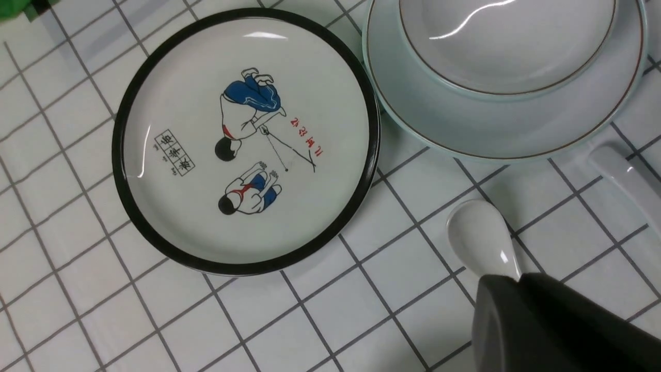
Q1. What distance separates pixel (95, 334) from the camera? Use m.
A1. Estimated at 0.329 metres.

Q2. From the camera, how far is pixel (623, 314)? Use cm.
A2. The depth is 28.6 centimetres.

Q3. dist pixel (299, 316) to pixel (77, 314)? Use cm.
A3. Roughly 16.0 centimetres.

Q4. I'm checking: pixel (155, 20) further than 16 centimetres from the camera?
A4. yes

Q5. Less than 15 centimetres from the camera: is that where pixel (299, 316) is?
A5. no

